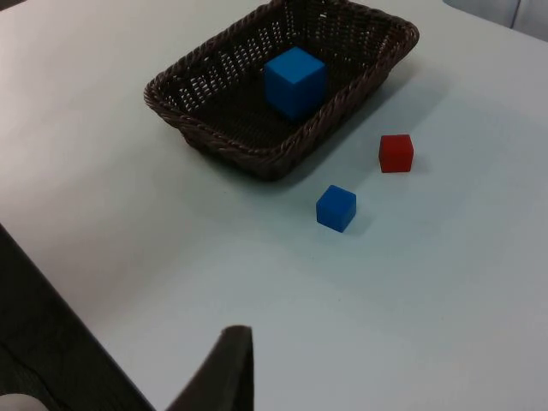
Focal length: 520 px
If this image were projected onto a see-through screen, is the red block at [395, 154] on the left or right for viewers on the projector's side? right
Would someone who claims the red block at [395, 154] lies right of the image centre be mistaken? no
